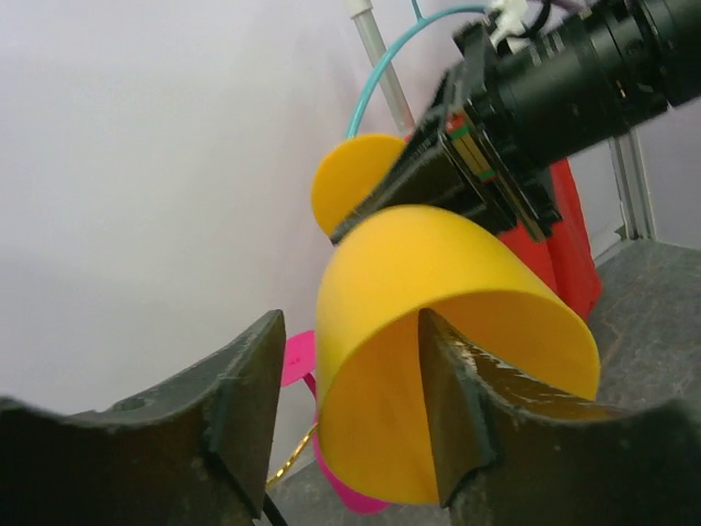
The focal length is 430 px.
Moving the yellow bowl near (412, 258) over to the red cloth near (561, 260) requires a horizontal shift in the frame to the right.
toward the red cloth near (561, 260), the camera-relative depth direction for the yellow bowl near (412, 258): farther
